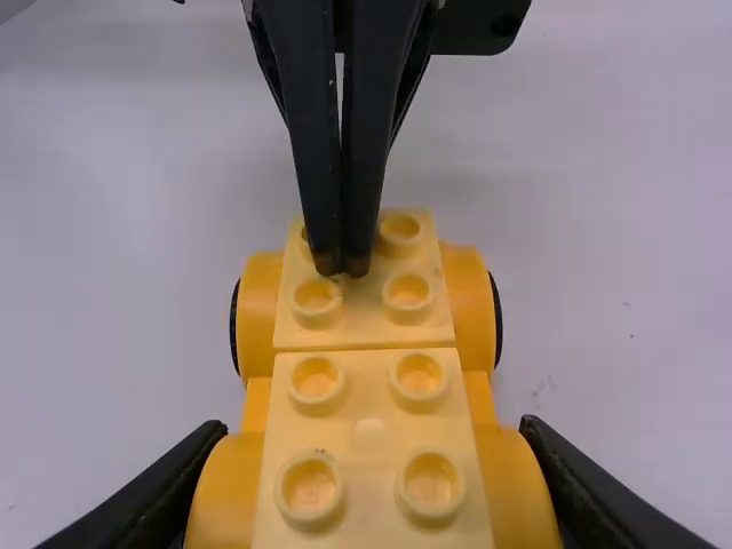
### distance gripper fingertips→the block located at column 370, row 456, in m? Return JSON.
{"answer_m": 0.030}

